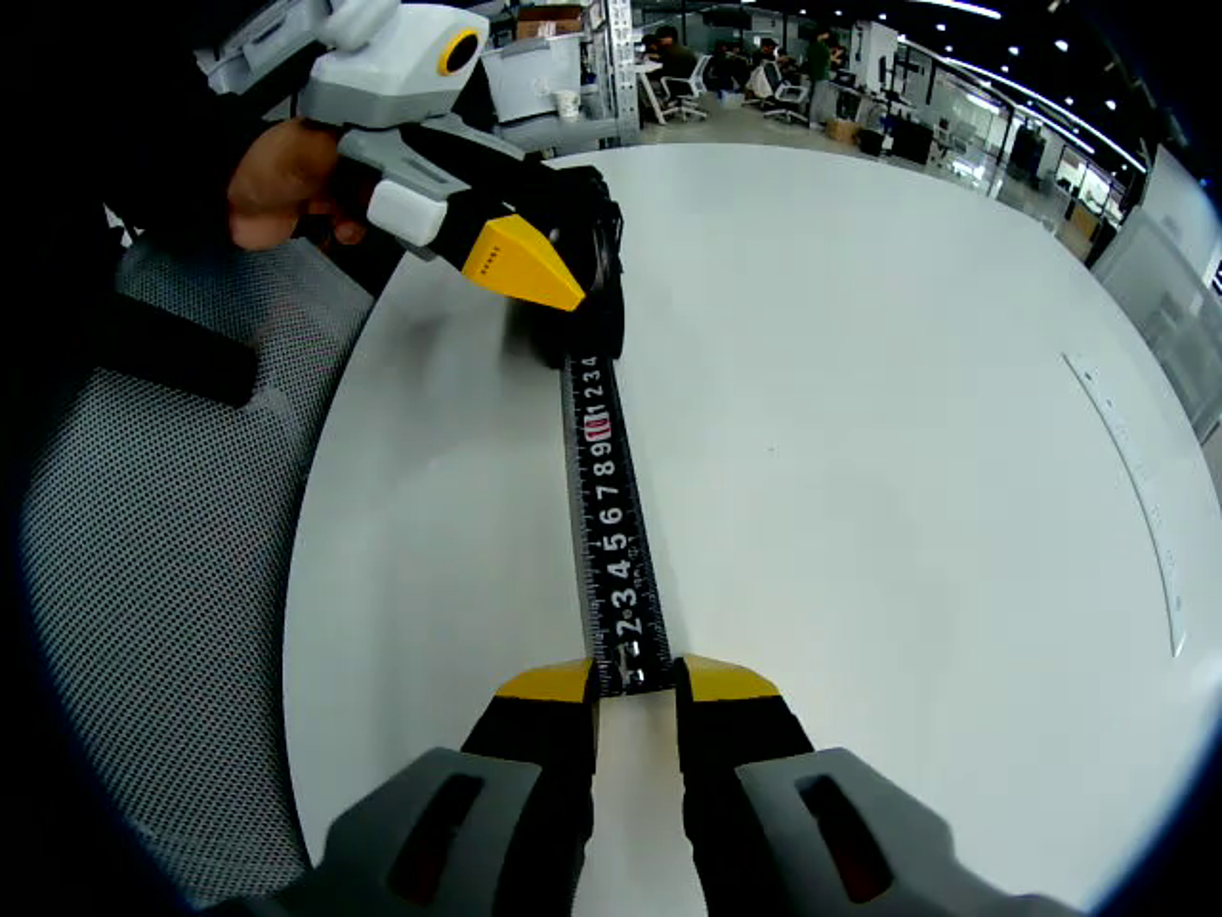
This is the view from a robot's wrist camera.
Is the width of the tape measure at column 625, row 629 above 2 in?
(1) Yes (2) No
(2)
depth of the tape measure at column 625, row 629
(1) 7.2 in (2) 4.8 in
(2)
